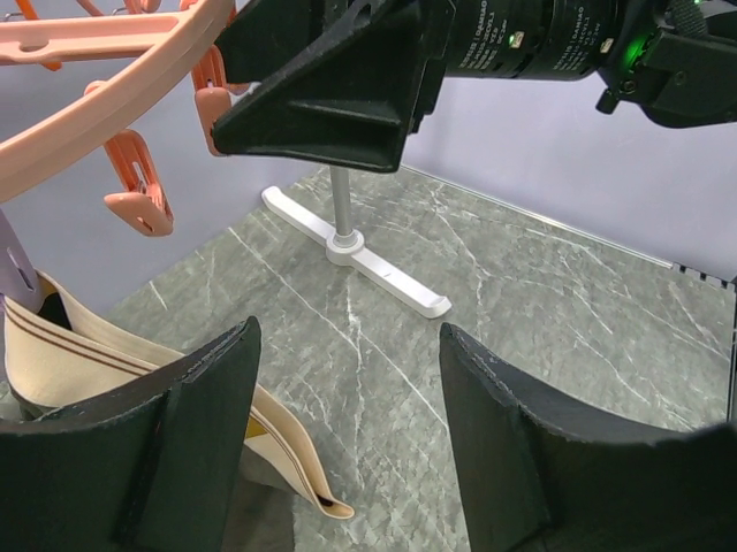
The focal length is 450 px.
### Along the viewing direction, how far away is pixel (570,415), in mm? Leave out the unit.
76

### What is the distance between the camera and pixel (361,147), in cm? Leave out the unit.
20.3

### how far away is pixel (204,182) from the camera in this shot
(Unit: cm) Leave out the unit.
64.9

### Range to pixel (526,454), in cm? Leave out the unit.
6.9

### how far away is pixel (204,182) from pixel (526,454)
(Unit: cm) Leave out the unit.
65.7

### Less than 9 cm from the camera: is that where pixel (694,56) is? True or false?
false

